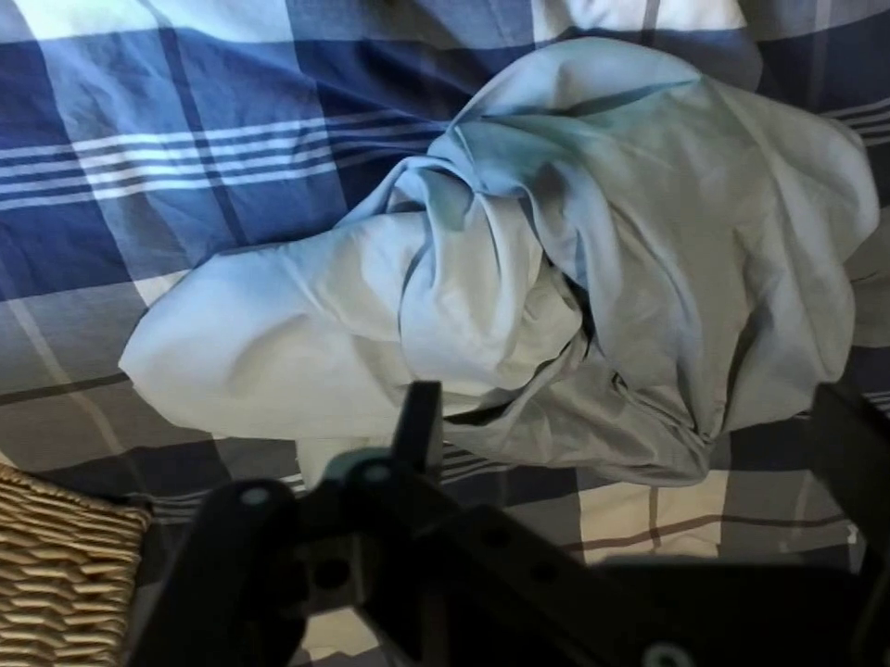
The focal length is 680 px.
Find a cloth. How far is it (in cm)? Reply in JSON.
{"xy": [687, 191], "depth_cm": 40.5}
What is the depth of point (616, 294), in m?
0.408
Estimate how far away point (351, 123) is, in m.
0.439
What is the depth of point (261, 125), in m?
0.429
